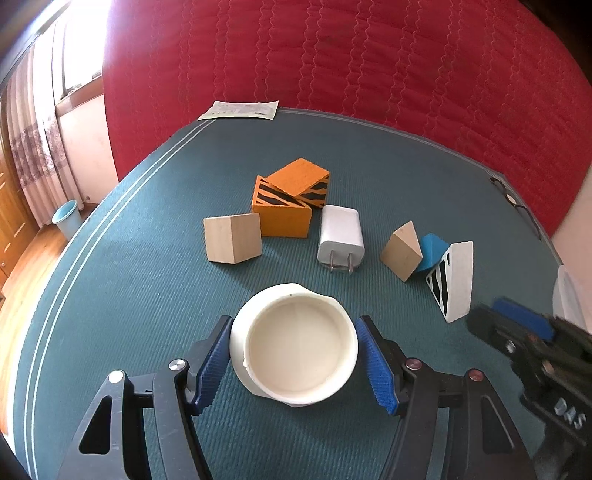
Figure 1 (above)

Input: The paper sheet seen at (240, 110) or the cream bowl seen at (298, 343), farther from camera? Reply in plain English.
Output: I think the paper sheet.
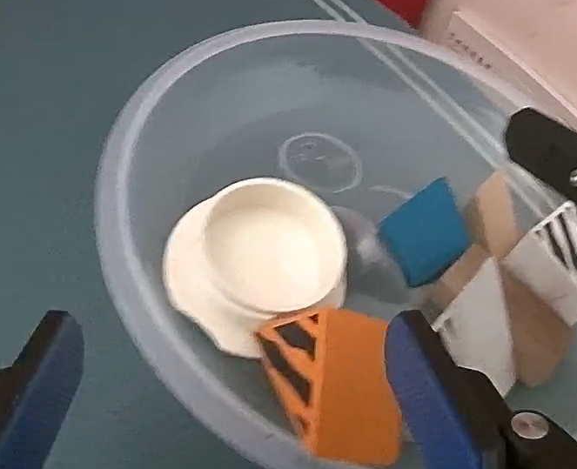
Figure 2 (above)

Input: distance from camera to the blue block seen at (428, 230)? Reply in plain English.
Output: It's about 20.1cm away.
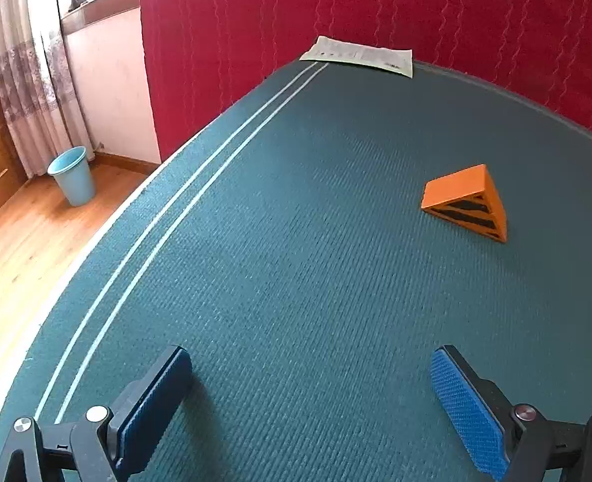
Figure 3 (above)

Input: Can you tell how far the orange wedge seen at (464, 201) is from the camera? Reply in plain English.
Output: It's about 15.5cm away.
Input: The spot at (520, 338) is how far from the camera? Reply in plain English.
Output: Roughly 11.9cm from the viewpoint.
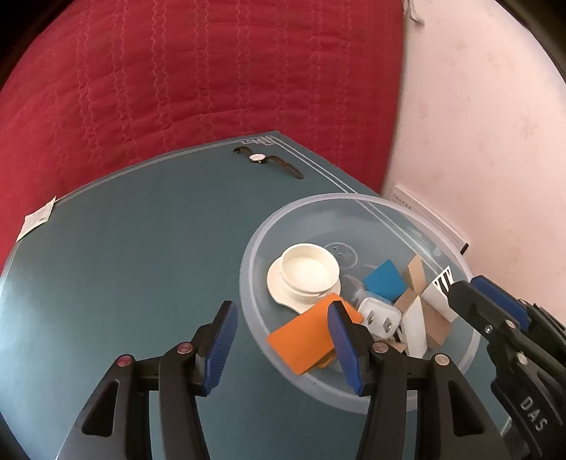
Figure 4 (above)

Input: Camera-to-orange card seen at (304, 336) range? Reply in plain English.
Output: I'd say 12.2cm.
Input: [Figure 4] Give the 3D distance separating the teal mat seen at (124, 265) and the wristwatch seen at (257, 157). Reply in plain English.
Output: My estimate is 29.7cm.
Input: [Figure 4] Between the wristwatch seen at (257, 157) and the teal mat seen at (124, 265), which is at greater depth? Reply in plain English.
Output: The wristwatch is deeper.
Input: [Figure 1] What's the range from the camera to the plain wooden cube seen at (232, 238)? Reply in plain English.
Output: That's 13.7cm.
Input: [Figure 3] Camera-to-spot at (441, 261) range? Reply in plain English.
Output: The depth is 15.1cm.
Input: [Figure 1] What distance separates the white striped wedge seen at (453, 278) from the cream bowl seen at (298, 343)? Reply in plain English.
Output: I get 11.9cm.
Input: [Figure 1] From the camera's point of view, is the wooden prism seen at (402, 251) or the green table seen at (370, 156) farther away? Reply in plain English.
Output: I think the green table.
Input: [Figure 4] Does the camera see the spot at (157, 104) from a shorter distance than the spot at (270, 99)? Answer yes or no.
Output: yes
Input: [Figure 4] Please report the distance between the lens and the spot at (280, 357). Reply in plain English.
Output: It's about 11.9cm away.
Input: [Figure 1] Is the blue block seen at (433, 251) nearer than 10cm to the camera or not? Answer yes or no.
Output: no
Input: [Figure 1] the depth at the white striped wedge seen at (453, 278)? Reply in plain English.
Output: Around 13.5cm.
